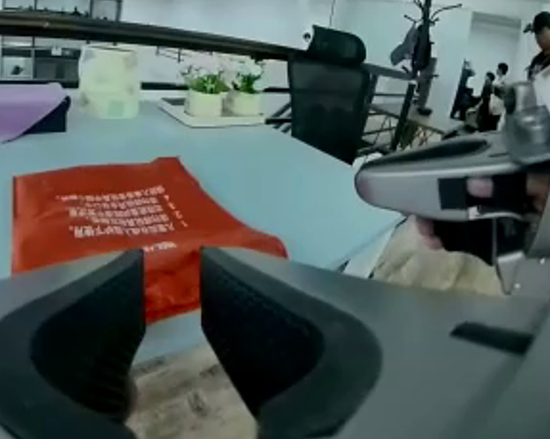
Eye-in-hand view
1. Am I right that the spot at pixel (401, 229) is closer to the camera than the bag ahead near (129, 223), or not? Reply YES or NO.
NO
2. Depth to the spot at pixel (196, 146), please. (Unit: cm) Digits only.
64.0
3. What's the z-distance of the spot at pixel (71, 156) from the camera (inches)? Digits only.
17.2
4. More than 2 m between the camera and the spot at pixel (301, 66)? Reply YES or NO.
NO
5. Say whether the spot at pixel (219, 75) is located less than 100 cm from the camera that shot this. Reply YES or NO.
YES
